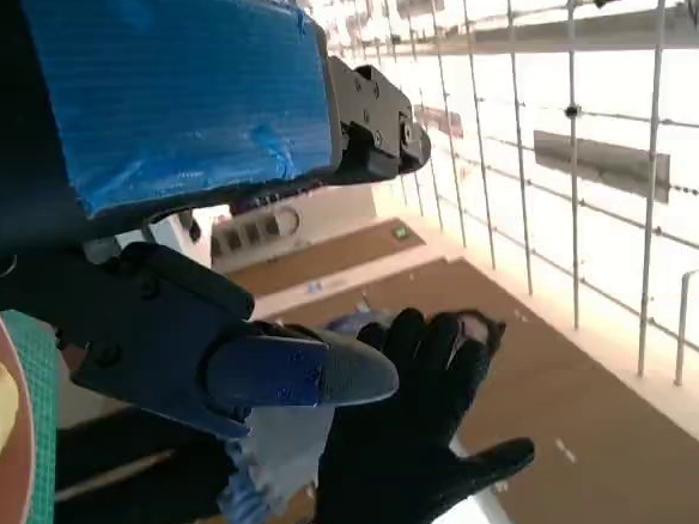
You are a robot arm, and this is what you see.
Measure how far the spot at (293,214) and the spot at (636,272) are from each other. In metres, please. Answer in a sentence.
Answer:
I get 3.10 metres.
Find the depth of the spot at (681,247). In metres, please. Tell me briefly.
Answer:
Roughly 2.61 metres from the viewpoint.
Depth reading at the spot at (612,451), in metres? Tell me briefly.
Answer:
2.25 metres from the camera.
Tell me how far into the scene the spot at (638,221) sits, measured from the camera. In metres, please. Tell me briefly.
Answer:
Roughly 2.83 metres from the viewpoint.
camera to the spot at (293,214) distance pls
In metres, please. Tell me briefly.
Answer:
4.86 metres from the camera.
